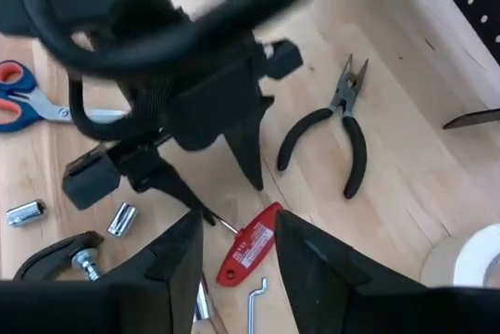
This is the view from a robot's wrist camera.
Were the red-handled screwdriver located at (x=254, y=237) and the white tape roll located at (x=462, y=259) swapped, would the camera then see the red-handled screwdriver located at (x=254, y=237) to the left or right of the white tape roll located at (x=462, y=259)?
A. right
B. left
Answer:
A
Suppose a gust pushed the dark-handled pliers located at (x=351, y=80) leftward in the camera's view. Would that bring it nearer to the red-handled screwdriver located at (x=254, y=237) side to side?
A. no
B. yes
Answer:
B
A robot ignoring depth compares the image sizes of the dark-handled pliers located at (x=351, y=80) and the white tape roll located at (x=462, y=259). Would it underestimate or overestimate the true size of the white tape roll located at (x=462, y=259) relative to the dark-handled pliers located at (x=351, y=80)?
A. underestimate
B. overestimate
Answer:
B
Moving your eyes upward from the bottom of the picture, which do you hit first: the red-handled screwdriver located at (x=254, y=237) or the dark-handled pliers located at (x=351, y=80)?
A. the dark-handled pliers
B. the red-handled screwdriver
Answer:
B
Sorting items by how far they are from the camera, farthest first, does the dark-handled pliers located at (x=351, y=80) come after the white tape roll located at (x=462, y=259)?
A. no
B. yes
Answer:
A
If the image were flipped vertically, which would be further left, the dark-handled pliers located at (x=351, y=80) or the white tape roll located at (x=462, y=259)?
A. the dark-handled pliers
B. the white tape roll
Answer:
A
